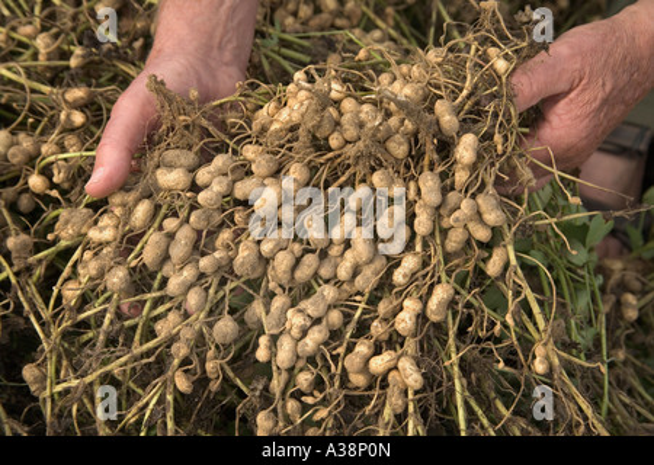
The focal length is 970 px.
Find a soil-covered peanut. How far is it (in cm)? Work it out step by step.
Position in the image: (156, 250)
Edge pixels: (148, 269), (162, 231)
Span in the image = sqrt((162 - 148)^2 + (269 - 231)^2) = 40 px
Physical span ≈ 2.3 cm
Depth = focal length * physical span / span in the image = 970 * 2.3 / 40 = 55.8 cm
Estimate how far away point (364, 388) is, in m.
0.560
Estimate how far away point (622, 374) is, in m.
0.676
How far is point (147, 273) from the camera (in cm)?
58.0
